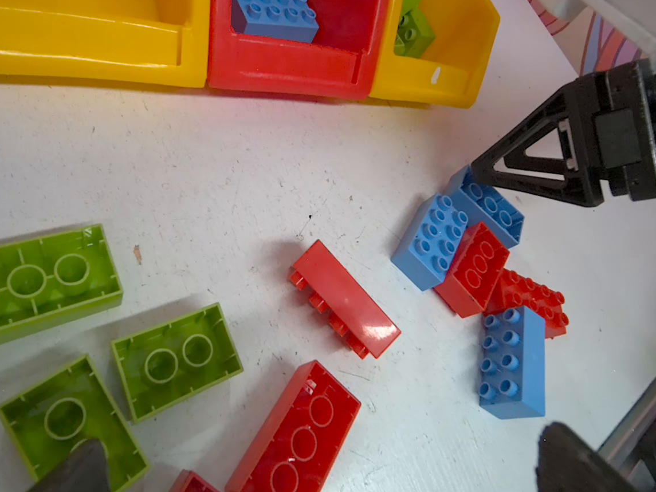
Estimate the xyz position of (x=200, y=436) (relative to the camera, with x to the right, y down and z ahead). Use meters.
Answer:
(-0.059, 0.081, 0.172)

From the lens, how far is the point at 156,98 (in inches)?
8.95

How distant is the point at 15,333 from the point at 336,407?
0.141 meters

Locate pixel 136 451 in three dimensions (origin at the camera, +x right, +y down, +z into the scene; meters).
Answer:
(-0.073, 0.072, 0.139)

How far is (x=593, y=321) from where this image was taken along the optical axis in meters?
0.367

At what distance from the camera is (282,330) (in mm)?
212

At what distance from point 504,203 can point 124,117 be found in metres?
0.287

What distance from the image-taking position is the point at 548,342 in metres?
0.324

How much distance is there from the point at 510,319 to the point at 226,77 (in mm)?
234

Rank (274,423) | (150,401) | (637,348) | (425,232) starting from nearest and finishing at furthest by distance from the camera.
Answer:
(150,401), (274,423), (425,232), (637,348)

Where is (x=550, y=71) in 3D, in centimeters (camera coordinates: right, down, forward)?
(30.2, -22.5, 55.8)

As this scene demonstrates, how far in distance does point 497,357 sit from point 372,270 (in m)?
0.100

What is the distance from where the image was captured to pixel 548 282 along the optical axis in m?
0.355

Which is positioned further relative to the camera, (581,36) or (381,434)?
(581,36)

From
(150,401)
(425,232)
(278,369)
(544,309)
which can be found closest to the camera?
(150,401)

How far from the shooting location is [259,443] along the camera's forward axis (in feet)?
0.560

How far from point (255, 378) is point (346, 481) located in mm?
67

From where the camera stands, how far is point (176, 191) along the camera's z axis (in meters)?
0.211

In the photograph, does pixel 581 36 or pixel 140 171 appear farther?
pixel 581 36

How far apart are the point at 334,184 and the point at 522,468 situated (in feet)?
0.696

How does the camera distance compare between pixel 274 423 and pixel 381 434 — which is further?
pixel 381 434

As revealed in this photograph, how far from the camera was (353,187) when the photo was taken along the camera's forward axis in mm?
282

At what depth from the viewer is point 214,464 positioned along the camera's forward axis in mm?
170
